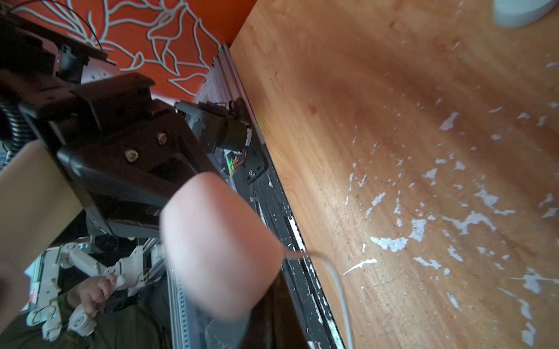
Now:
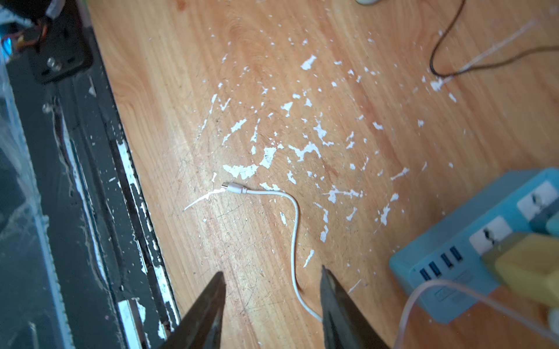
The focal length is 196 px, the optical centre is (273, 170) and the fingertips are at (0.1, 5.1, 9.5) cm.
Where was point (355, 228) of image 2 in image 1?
out of view
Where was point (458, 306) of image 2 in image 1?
out of view
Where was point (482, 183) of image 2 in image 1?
out of view
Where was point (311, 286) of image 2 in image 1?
out of view
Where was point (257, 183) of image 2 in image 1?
[410, 257]
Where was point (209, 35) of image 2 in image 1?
[338, 125]
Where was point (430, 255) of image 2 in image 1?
out of view
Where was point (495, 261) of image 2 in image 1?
out of view
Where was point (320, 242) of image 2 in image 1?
[523, 344]
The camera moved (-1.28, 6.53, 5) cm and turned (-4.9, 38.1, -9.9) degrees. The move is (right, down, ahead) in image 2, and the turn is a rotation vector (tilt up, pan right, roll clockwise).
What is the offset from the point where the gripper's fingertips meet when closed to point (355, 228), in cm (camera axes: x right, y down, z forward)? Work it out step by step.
Match in image 1: out of view, so can't triangulate
Estimated depth ≈ 20.3 cm
Right of the camera ≈ 8.5 cm
Down from the camera ≈ 5.6 cm
From the fingertips = (right, down, depth) − fingertips = (8.5, 5.6, 20.3) − (0.1, 5.1, 9.5) = (8.4, 0.5, 10.8) cm
Between the fingers? no
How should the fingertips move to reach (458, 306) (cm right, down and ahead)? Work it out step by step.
Match in image 1: out of view, so can't triangulate
Estimated depth ≈ 16.2 cm
Right of the camera ≈ 15.4 cm
Down from the camera ≈ 10.6 cm
From the fingertips = (right, down, depth) − fingertips = (15.4, 10.6, 16.2) − (0.1, 5.1, 9.5) = (15.3, 5.5, 6.7) cm
Between the fingers? no
